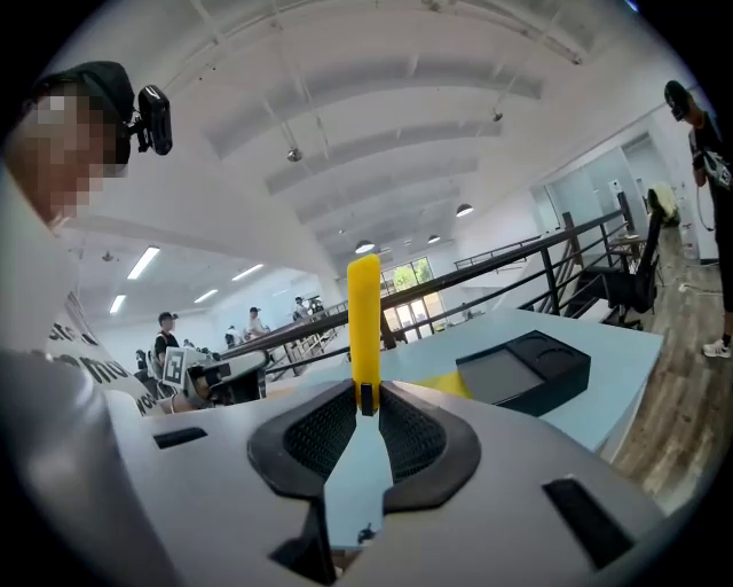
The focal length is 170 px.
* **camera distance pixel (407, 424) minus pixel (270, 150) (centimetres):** -214
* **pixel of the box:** (521, 370)
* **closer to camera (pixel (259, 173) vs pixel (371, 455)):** pixel (371, 455)
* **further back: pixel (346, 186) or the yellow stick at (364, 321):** pixel (346, 186)
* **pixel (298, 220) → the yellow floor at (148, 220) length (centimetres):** not in the image
